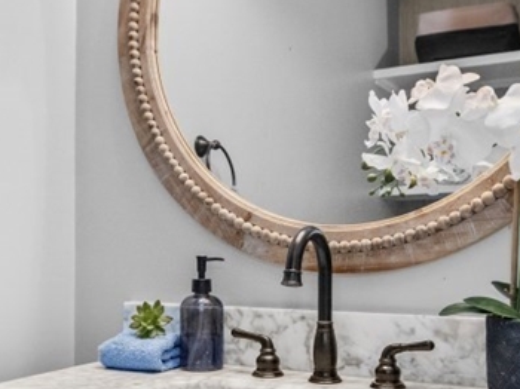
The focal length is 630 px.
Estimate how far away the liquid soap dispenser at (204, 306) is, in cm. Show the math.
Edge pixels: (202, 255), (202, 372)
Actual span ≈ 20.3 cm
Span in pixels = 372 - 255 = 117 px
Depth = focal length · actual span / span in pixels = 630 · 20.3 / 117 = 109.3 cm
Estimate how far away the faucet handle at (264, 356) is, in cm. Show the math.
Edge pixels: (231, 330), (283, 375)
Actual span ≈ 11.4 cm
Span in pixels = √((283 - 231)² + (375 - 330)²) = 69 px
Depth = focal length · actual span / span in pixels = 630 · 11.4 / 69 = 104.1 cm
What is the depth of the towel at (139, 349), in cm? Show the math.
Edge pixels: (98, 348), (181, 353)
Actual span ≈ 15.0 cm
Span in pixels = √((181 - 98)² + (353 - 348)²) = 83 px
Depth = focal length · actual span / span in pixels = 630 · 15.0 / 83 = 113.9 cm
